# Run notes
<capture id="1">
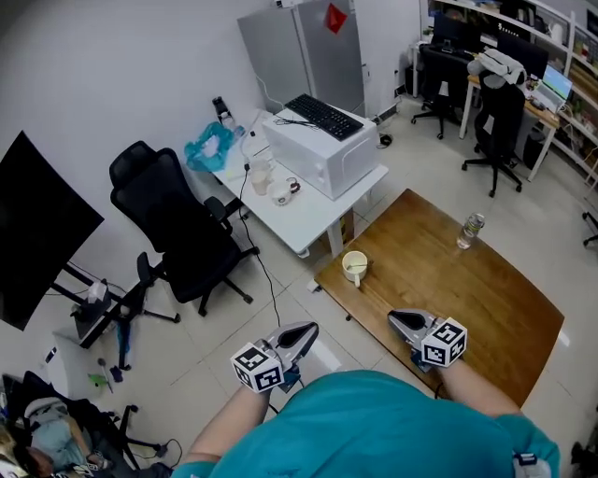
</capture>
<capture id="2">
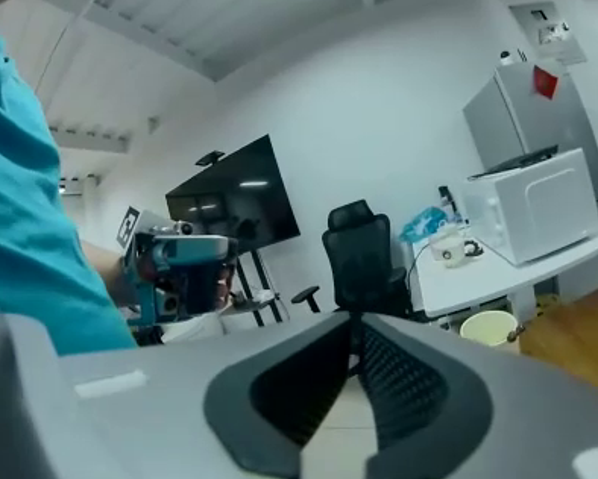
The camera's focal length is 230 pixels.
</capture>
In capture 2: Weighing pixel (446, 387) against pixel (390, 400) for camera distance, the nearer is pixel (446, 387).
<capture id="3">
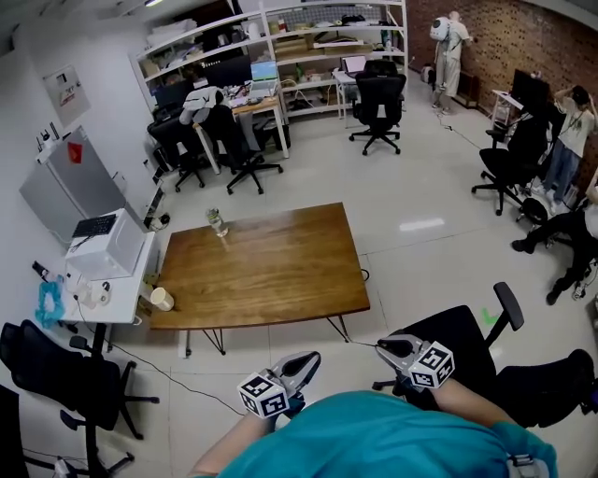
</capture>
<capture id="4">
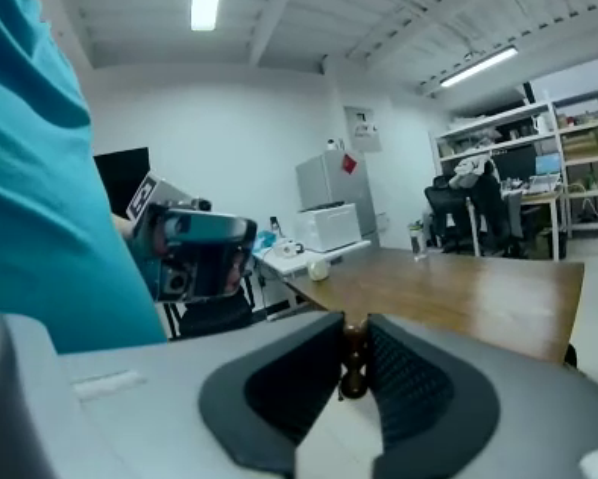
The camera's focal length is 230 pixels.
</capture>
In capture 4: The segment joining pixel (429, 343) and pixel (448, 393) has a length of 2.4 centimetres.
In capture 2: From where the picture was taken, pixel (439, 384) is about 5.5 centimetres away.
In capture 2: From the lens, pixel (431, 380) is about 5.9 centimetres away.
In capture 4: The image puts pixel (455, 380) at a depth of 4.9 centimetres.
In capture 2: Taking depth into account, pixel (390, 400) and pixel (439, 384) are 3.9 centimetres apart.
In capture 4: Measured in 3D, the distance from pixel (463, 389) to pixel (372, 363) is 6.1 centimetres.
